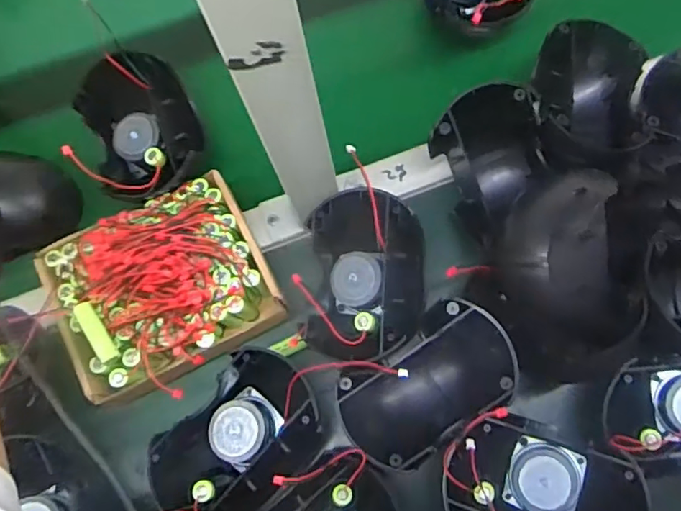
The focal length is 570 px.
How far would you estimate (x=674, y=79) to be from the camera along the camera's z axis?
47.8cm

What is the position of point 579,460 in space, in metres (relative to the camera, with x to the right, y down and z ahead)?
(0.180, 0.154, 0.418)

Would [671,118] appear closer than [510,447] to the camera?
No

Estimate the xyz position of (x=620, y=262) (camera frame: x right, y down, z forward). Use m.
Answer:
(0.241, 0.006, 0.478)

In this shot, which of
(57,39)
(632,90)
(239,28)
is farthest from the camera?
(57,39)

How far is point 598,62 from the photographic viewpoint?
0.520 meters

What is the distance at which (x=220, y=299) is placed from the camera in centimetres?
45.8

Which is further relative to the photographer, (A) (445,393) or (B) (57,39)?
(B) (57,39)

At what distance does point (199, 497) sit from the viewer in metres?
0.402

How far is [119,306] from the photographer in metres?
0.457

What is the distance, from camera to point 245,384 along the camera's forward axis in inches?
18.18

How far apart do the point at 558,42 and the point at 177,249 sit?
1.206 feet

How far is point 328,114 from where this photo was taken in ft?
2.095

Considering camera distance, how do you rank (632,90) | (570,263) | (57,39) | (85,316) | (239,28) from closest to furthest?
(239,28) → (570,263) → (85,316) → (632,90) → (57,39)

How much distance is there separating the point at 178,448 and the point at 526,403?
0.920 ft

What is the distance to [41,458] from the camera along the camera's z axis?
45.3 centimetres

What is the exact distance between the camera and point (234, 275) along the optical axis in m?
0.466

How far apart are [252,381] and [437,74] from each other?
363 mm

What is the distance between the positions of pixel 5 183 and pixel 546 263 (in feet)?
1.538

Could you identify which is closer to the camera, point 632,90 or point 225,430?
point 225,430

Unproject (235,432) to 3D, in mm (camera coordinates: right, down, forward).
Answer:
(-78, 131, 430)

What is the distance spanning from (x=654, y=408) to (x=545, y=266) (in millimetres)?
155

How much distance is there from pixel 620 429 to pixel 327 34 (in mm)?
476
